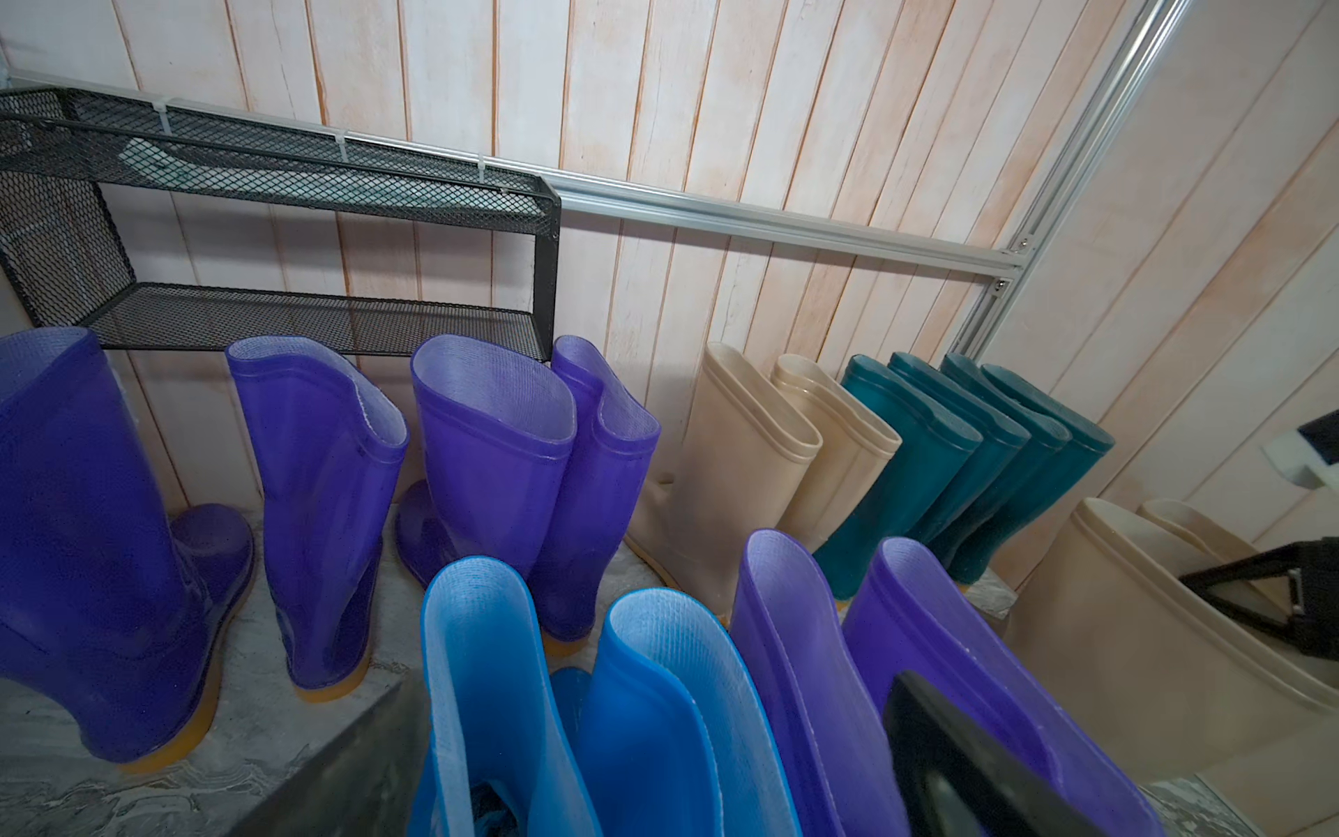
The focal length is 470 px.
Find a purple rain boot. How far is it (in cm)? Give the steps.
Pixel: (123, 591)
Endpoints: (126, 407), (126, 768)
Size in pixels = 768 - 407 = 361 px
Physical size ≈ 23.6 cm
Distance from the camera = focal length * physical size / size in pixels = 470 * 23.6 / 361 = 30.7 cm
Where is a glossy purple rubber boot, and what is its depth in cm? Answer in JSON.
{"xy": [913, 626], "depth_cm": 24.9}
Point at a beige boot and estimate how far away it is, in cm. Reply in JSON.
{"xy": [750, 443], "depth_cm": 40.3}
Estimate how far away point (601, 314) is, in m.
0.581
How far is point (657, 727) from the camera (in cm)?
20.7
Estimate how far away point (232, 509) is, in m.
0.493
